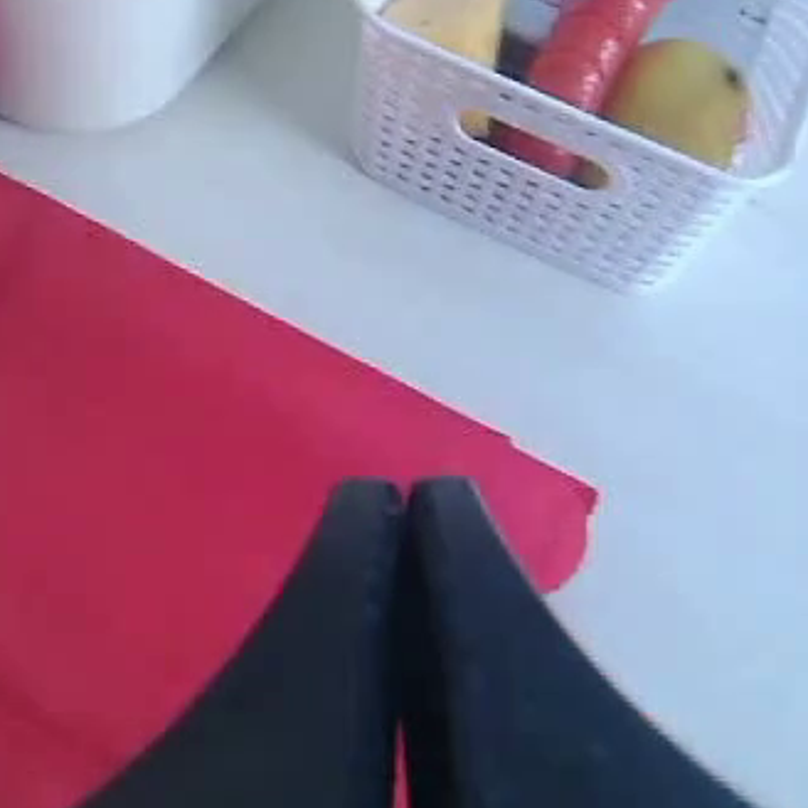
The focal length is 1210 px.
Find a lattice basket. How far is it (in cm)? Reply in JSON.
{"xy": [599, 158], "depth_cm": 37.6}
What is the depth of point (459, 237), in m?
0.439
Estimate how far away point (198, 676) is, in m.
0.345
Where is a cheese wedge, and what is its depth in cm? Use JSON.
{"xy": [452, 11], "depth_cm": 39.5}
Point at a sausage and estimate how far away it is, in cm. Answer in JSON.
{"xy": [599, 33], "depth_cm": 40.6}
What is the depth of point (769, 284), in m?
0.448
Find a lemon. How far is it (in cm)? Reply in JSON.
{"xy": [686, 94], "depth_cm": 41.1}
